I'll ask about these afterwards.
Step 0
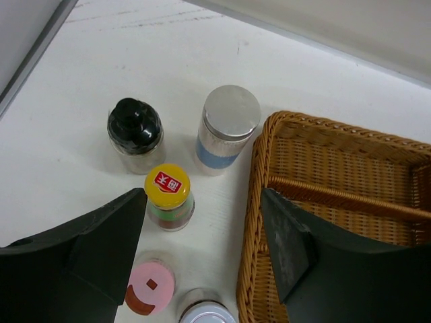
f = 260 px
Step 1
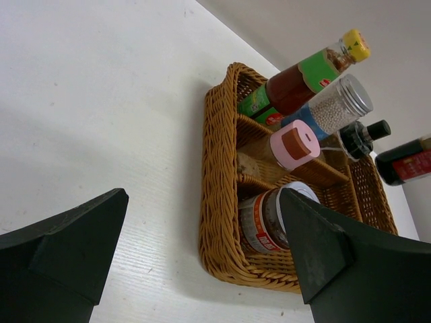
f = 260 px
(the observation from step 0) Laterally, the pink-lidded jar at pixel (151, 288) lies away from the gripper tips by 5.0 centimetres left.
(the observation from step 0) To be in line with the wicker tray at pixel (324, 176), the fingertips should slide 18.2 centimetres right.
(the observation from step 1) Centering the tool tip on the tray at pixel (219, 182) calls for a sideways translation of 1.4 centimetres right.
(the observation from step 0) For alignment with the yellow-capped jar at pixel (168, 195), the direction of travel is left.
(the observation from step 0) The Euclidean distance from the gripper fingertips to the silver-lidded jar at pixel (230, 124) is 12.2 centimetres.
